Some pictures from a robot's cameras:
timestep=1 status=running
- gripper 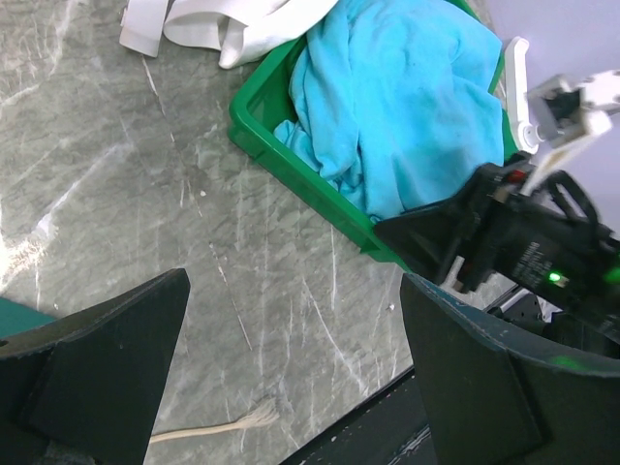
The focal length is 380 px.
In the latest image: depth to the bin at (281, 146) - 31.8 cm.
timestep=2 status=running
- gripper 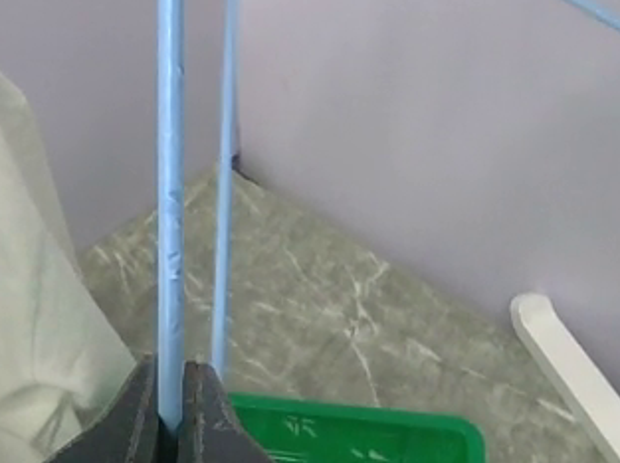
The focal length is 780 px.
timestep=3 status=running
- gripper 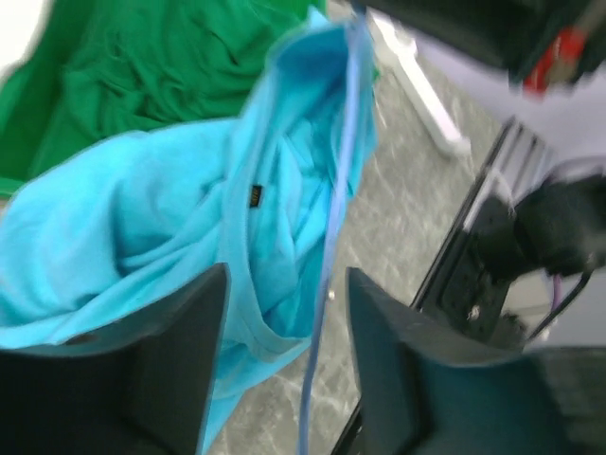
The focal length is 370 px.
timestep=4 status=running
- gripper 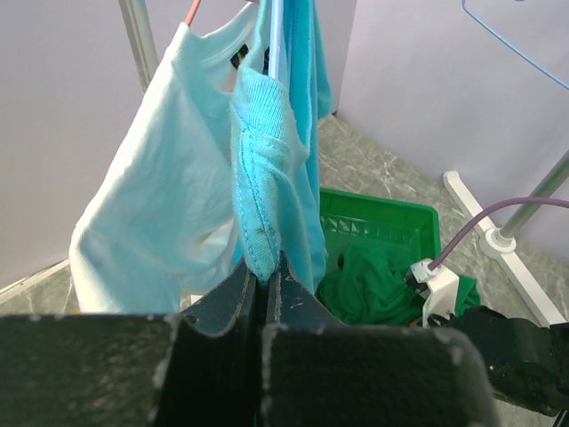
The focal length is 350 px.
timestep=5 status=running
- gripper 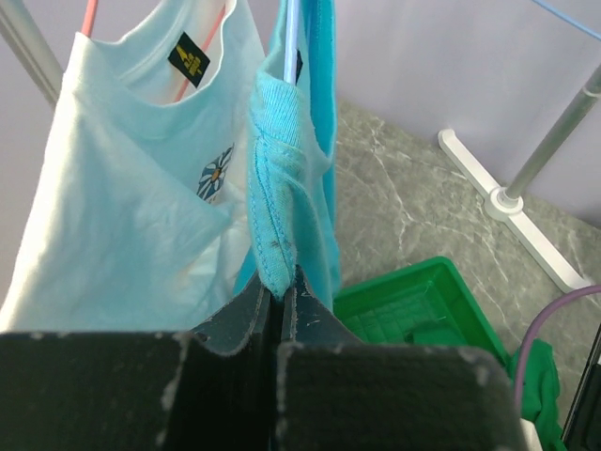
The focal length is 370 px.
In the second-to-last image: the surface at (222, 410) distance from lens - 6.1 cm.
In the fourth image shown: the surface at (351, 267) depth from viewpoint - 51.9 cm.
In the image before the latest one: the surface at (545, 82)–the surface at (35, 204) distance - 82.6 cm.
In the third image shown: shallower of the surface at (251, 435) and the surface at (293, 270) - The surface at (293, 270).
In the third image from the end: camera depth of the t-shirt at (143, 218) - 23.7 cm.
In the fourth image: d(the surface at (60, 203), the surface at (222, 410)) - 61.4 cm.
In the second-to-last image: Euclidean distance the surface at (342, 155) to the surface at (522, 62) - 37.3 cm.
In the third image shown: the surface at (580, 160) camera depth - 58.0 cm.
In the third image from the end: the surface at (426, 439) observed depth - 6.3 cm.
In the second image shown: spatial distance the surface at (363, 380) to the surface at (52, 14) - 36.9 cm.
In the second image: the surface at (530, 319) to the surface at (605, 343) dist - 5.9 cm.
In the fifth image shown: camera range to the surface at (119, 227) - 24.0 cm.
